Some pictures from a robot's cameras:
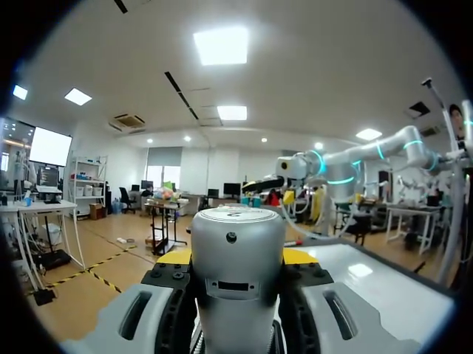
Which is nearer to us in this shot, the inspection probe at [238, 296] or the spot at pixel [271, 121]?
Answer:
the inspection probe at [238, 296]
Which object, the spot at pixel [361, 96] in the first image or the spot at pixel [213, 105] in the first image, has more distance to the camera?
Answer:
the spot at pixel [213, 105] in the first image
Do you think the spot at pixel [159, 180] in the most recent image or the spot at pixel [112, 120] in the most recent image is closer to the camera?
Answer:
the spot at pixel [112, 120] in the most recent image
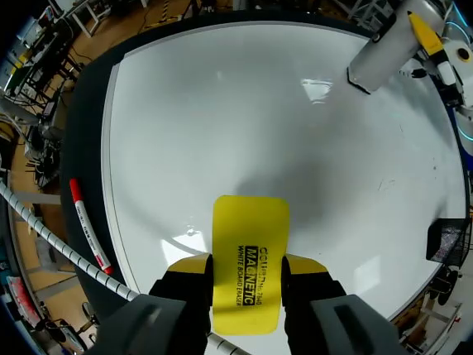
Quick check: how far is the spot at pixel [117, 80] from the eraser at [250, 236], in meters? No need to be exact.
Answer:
0.3 m
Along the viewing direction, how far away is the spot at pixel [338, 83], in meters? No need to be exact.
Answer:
0.2 m
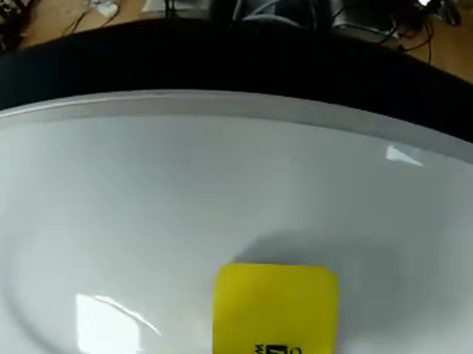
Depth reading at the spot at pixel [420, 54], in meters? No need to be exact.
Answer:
1.0 m
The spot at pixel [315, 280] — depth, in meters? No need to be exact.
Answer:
0.1 m
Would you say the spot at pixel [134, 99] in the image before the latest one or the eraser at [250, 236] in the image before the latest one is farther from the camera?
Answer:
the spot at pixel [134, 99] in the image before the latest one
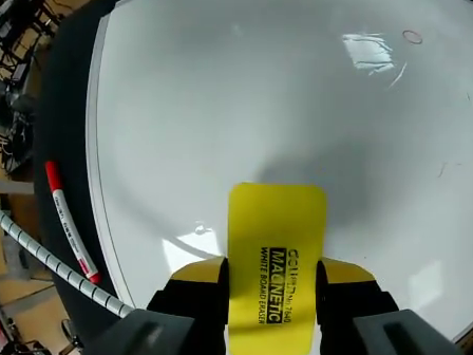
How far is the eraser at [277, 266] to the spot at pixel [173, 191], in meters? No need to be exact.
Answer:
0.1 m
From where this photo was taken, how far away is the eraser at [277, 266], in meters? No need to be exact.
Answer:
0.1 m
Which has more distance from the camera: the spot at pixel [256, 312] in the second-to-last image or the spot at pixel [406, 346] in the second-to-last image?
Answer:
the spot at pixel [406, 346] in the second-to-last image
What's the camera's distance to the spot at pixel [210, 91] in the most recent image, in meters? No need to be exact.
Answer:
0.2 m
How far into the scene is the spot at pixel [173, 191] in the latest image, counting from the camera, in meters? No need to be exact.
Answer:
0.2 m
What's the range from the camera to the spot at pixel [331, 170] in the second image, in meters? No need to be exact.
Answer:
0.2 m
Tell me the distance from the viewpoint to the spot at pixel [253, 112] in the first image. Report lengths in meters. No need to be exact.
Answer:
3.1 m
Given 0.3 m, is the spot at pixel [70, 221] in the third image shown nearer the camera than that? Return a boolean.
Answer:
true
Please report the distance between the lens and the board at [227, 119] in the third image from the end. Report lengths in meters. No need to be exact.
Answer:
0.2 m
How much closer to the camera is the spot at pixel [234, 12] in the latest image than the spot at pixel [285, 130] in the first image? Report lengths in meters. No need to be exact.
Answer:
3.6 m
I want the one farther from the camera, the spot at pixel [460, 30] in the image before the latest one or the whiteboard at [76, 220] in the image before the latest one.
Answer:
the spot at pixel [460, 30] in the image before the latest one
